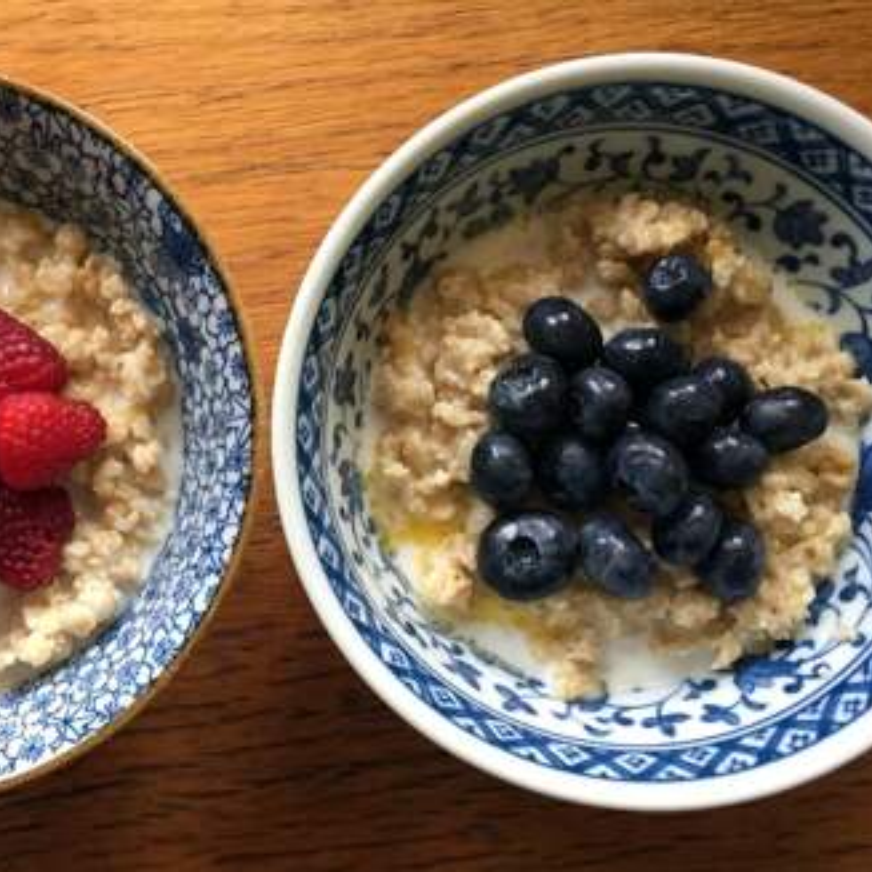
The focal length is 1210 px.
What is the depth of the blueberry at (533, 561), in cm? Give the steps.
Edges: (476, 554), (578, 554)
True span: about 2.1 cm
Span in pixels = 578 - 476 = 102 px
Depth = focal length * true span / span in pixels = 1210 * 2.1 / 102 = 24.9 cm
